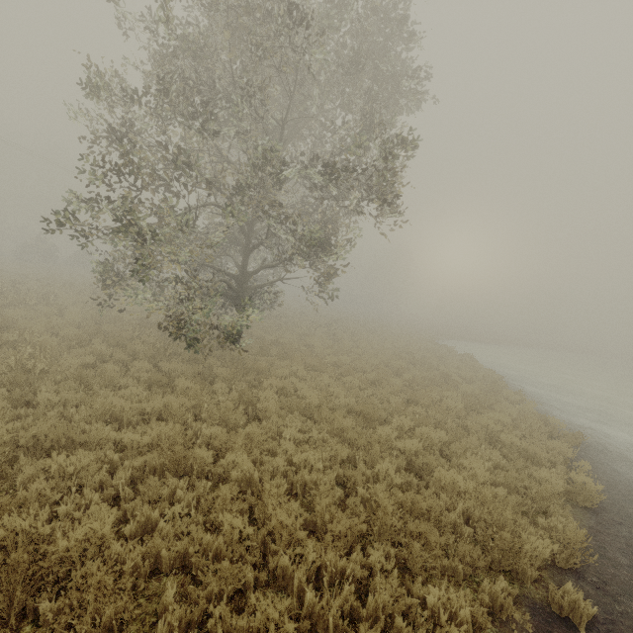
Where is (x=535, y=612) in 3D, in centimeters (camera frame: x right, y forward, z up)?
(300, 433, -405)

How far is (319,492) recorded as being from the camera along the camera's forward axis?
538 cm

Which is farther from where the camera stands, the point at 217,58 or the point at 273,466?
the point at 217,58

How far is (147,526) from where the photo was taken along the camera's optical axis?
4.42 m

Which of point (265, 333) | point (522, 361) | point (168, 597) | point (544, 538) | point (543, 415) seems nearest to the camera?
point (168, 597)

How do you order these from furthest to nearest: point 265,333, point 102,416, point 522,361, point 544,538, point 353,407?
point 522,361
point 265,333
point 353,407
point 102,416
point 544,538

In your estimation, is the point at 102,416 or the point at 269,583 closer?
the point at 269,583

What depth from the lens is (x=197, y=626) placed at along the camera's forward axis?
3.42 meters

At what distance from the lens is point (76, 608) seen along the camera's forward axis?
2945 millimetres

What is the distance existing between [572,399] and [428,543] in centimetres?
1936

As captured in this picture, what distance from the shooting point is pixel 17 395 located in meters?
6.72

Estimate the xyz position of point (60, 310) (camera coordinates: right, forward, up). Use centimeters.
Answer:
(-1215, 1504, 31)

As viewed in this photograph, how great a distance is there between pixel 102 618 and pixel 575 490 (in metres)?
9.34

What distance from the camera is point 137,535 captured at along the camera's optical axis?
4305 mm

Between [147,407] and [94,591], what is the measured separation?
421cm

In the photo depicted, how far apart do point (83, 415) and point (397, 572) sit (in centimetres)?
644

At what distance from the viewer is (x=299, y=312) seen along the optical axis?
3170 centimetres

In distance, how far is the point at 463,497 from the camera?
5.89 m

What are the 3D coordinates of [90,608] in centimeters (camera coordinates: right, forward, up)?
(-215, 301, -278)

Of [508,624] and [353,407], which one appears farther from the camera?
[353,407]

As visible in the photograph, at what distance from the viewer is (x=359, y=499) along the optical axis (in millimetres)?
5539

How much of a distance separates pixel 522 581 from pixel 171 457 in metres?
5.94
